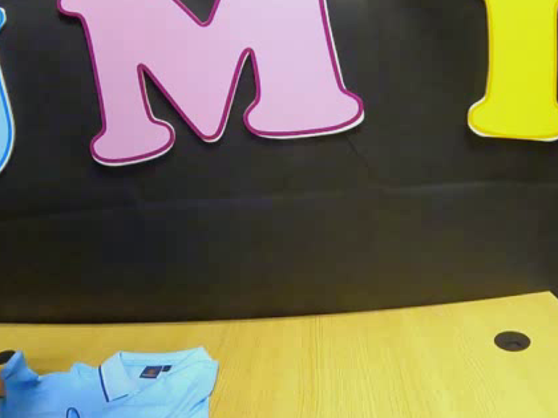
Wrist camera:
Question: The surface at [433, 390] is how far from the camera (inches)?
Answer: Roughly 16.4 inches.

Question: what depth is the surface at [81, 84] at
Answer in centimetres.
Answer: Roughly 51.5 centimetres.

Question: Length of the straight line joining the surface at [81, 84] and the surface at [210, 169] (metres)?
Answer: Roughly 0.225 metres.

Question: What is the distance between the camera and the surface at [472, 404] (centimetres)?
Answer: Roughly 37.9 centimetres.

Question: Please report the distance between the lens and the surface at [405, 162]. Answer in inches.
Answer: Roughly 21.6 inches.

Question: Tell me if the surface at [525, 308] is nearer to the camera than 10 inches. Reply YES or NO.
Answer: NO.

